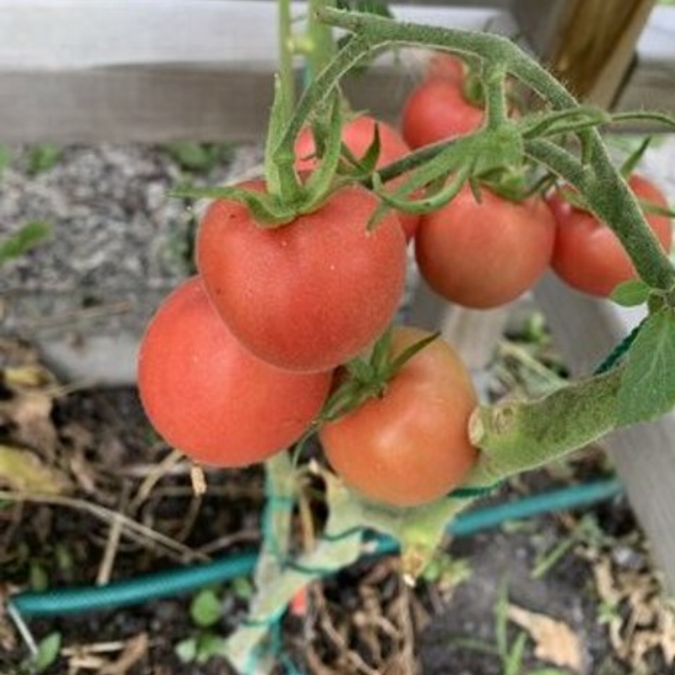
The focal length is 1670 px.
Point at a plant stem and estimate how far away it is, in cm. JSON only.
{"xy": [549, 90], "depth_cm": 57.2}
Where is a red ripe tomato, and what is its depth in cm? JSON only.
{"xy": [304, 278], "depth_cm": 55.7}
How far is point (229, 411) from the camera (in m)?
0.615
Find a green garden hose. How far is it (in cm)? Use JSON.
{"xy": [247, 561], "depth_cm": 102.1}
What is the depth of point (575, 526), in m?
1.126
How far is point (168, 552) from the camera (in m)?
1.041
